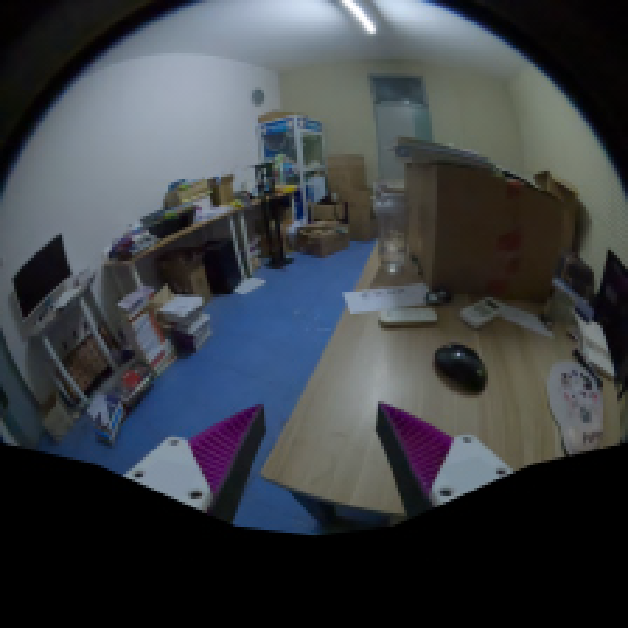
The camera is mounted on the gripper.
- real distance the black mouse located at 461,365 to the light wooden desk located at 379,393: 13.5 cm
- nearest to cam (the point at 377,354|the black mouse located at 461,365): the black mouse located at 461,365
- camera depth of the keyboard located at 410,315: 46.5 cm
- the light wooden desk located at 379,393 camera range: 33.6 cm
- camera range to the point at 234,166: 267.3 cm
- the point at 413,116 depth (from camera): 260.9 cm
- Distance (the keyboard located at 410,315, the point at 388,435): 37.6 cm
